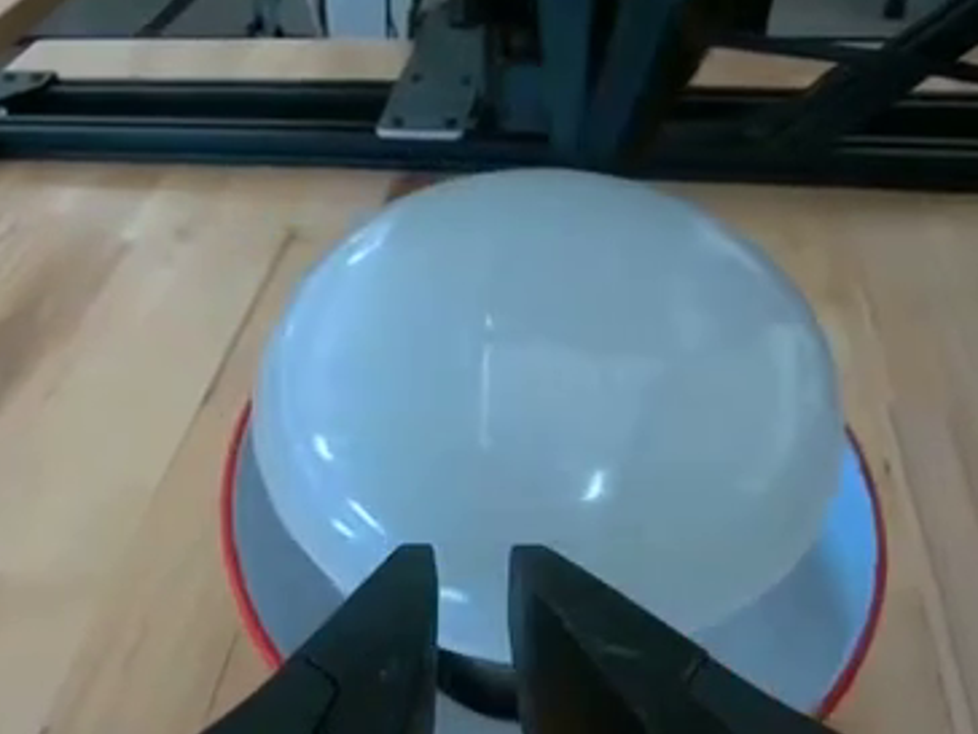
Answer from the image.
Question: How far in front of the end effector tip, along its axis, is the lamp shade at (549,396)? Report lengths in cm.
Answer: 3.4 cm or so.

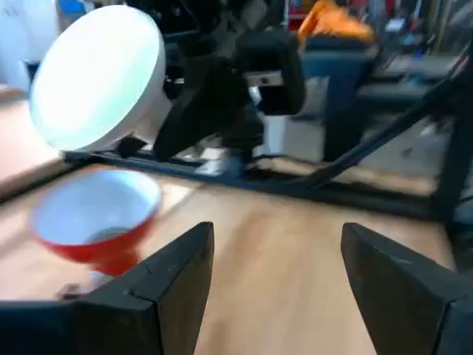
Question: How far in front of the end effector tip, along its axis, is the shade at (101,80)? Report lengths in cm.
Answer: 9.8 cm or so.

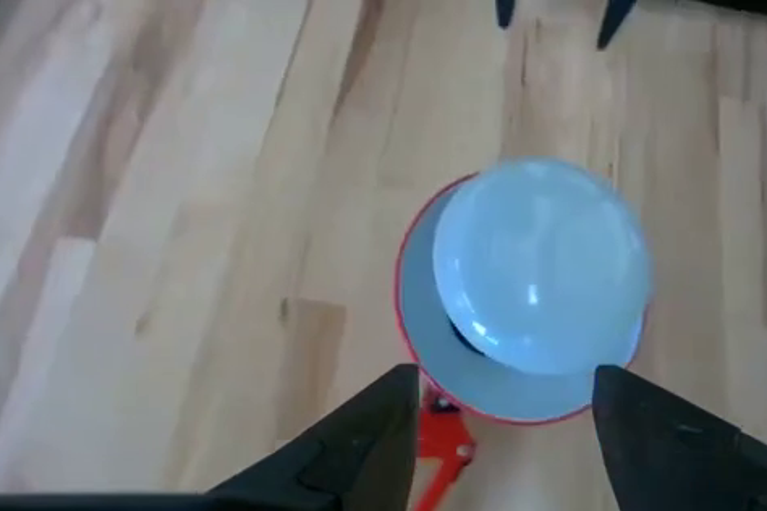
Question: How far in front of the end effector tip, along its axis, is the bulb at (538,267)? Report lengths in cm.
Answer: 10.8 cm or so.

